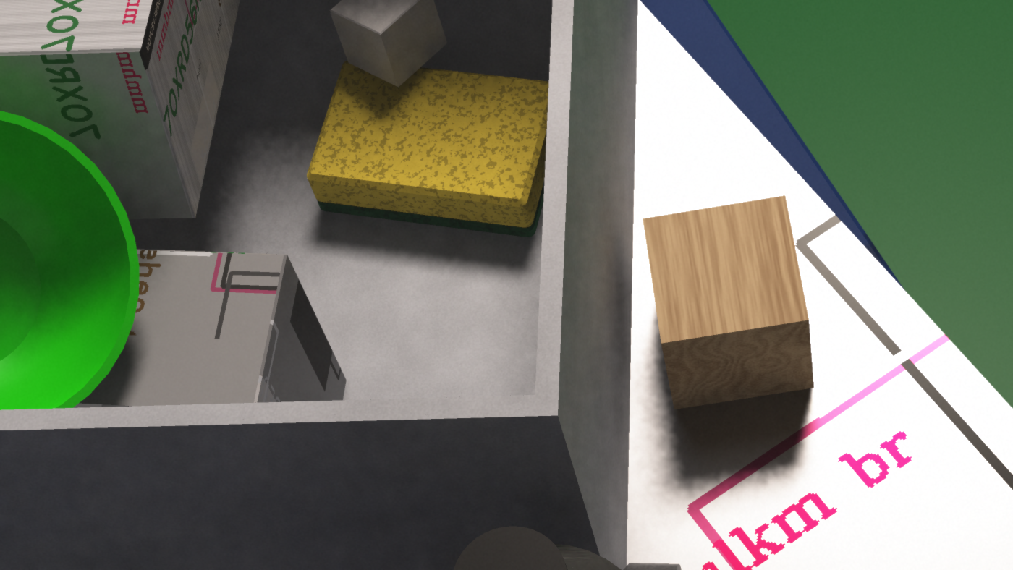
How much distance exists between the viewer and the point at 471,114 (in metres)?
0.829

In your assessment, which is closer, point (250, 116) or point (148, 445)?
point (148, 445)

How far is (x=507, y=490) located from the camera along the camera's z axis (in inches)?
25.41

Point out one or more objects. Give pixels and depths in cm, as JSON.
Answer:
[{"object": "cube", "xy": [729, 302], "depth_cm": 74.7}]

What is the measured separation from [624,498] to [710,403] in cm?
5.0

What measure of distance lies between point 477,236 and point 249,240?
8.8cm

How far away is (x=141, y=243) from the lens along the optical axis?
0.853m

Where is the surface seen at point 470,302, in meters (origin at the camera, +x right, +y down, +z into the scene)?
(-0.013, 0.007, 0.817)

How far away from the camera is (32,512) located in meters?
0.676

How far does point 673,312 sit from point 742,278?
0.087ft

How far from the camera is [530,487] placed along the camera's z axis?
643mm

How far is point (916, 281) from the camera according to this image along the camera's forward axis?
174.8 cm

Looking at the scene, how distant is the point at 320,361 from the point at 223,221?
10.3cm

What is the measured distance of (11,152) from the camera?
71.6cm

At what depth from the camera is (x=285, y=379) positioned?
0.734 metres

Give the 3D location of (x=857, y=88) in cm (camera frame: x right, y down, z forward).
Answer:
(29.2, -16.4, 184.6)

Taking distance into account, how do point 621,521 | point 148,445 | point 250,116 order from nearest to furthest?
point 148,445
point 621,521
point 250,116

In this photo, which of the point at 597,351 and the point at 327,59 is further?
the point at 327,59
